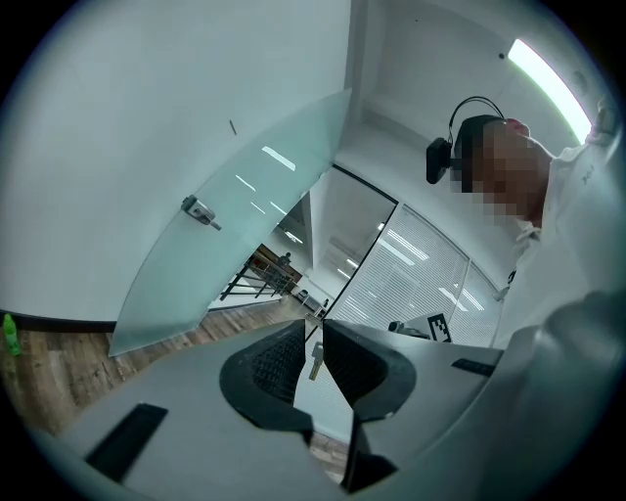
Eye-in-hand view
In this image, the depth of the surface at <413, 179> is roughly 149.6 centimeters.
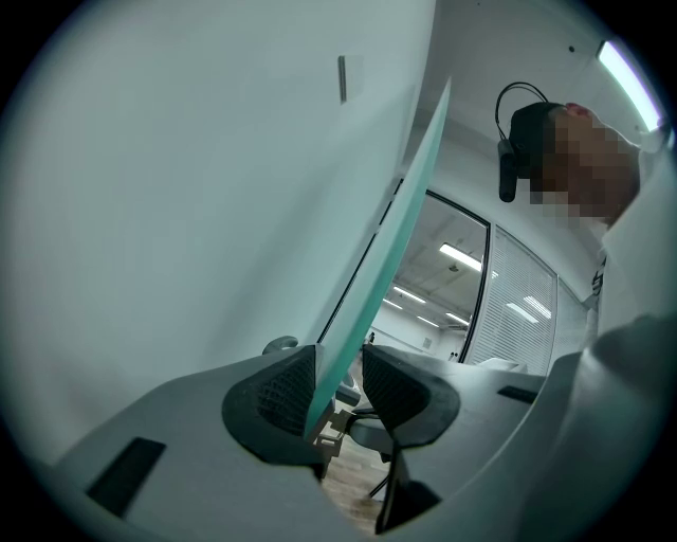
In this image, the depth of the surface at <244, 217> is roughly 16.8 centimeters.
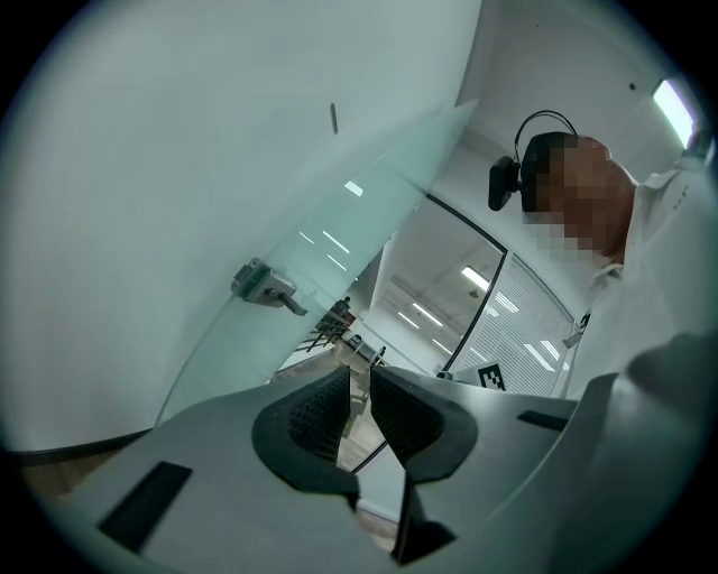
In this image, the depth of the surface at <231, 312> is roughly 28.6 centimeters.
